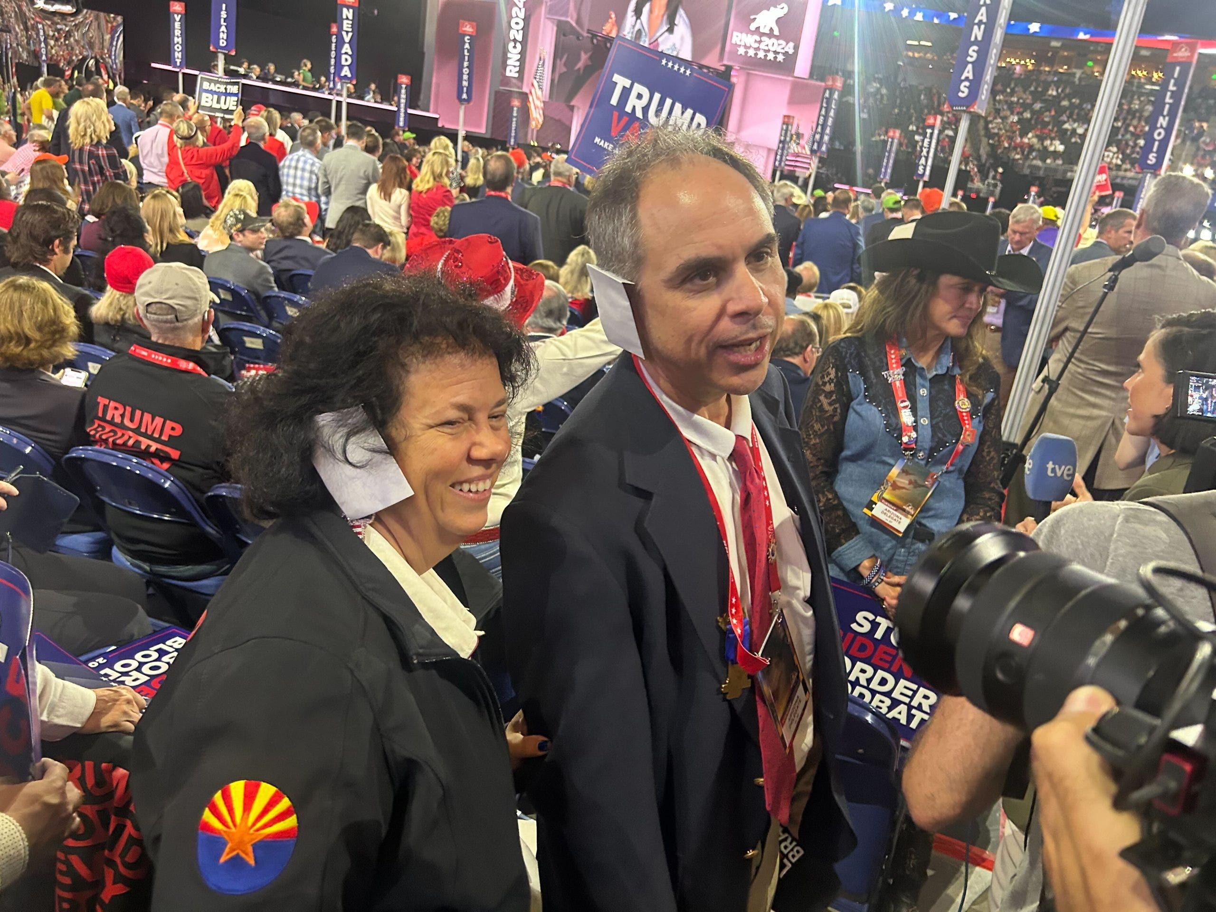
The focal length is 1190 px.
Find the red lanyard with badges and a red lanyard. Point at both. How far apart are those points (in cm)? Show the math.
Red lanyard with badges: pixel (736, 623), depth ≈ 107.1 cm
Red lanyard: pixel (733, 589), depth ≈ 107.9 cm
Offset across the image ≈ 3.0 cm
Depth offset = 107.9 - 107.1 = 0.8 cm
Straight-line distance = √(offset across the image² + depth offset²) = √(3.0² + 0.8²) = 3.1 cm
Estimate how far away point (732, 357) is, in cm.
108.8
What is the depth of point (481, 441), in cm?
104.9
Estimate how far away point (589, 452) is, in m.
1.070
